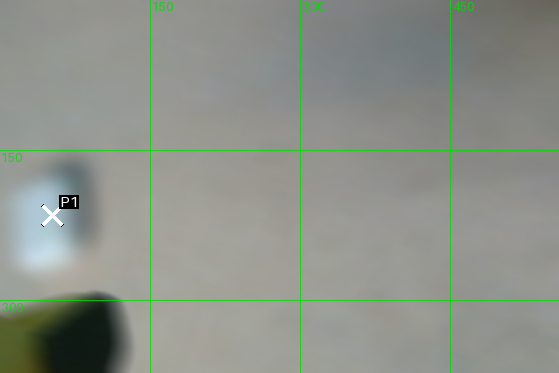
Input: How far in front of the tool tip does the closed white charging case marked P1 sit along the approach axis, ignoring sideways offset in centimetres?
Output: approximately 17.6cm
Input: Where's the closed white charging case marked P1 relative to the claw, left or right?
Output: left
